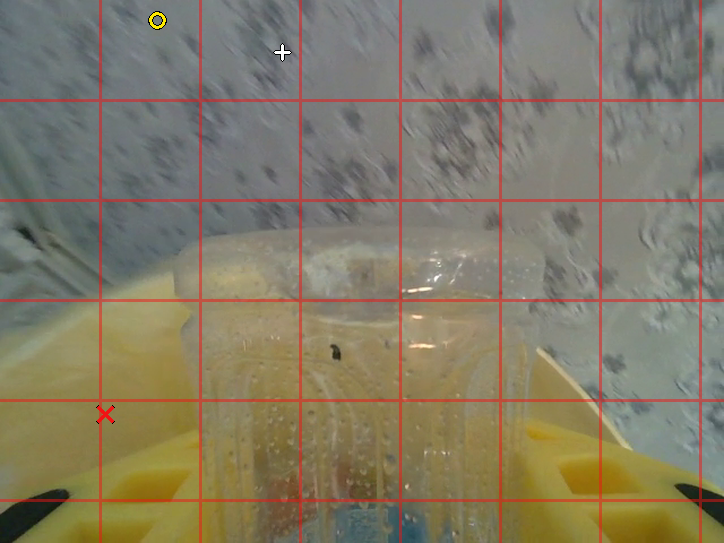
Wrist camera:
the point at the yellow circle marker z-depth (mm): 263
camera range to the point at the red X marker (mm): 204
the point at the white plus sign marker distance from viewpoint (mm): 226
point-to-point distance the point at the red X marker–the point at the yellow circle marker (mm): 225
